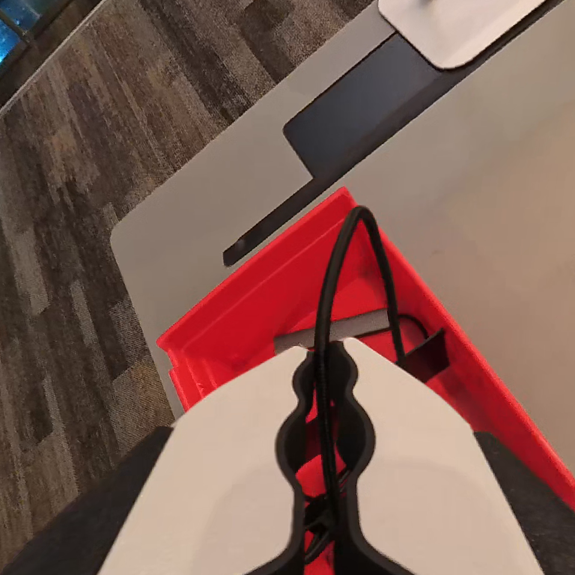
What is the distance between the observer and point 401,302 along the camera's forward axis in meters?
0.43

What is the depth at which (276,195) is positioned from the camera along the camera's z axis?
0.59 m

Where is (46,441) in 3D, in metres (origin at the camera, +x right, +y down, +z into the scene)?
(-0.837, 0.565, 1.704)

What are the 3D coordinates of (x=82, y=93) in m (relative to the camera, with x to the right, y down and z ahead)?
(-0.885, -0.799, 2.453)

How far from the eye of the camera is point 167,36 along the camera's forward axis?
2.27 m

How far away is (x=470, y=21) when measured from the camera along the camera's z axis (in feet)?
1.80

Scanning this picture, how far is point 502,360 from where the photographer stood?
0.39 metres

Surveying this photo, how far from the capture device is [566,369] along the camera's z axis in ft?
1.18

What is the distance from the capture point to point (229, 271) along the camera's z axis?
0.58 m

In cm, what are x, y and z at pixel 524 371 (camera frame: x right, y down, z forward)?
(19.6, 7.2, 37.5)

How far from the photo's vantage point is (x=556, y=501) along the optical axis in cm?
7.0

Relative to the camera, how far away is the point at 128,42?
7.897 feet
